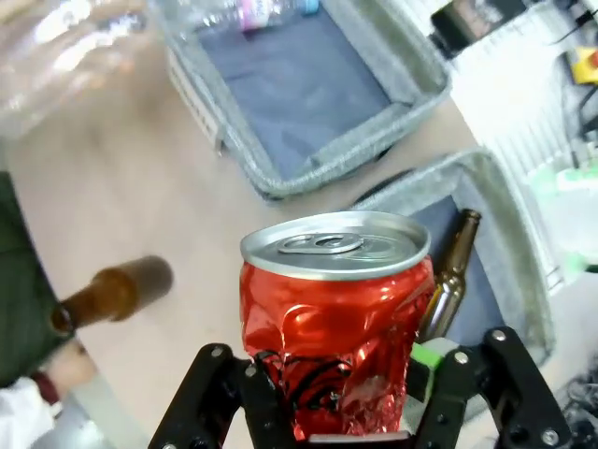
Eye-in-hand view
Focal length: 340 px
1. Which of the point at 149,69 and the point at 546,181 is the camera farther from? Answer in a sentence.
Depth comparison of the point at 149,69 and the point at 546,181: the farther is the point at 546,181.
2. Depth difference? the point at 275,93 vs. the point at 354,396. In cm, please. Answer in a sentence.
Along the viewing axis, the point at 275,93 lies beyond the point at 354,396 by 27.4 centimeters.
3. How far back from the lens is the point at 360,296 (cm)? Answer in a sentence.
The camera is separated from the point at 360,296 by 9.5 centimeters.
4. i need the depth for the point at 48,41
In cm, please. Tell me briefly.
The depth of the point at 48,41 is 36.4 centimeters.
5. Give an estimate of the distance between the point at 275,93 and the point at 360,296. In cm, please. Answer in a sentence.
Going straight from the point at 275,93 to the point at 360,296 covers 33.2 centimeters.
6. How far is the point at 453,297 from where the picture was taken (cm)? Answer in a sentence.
The estimated depth of the point at 453,297 from the camera is 34.0 centimeters.
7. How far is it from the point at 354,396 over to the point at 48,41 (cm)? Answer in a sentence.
The 3D distance between the point at 354,396 and the point at 48,41 comes to 60.1 centimeters.
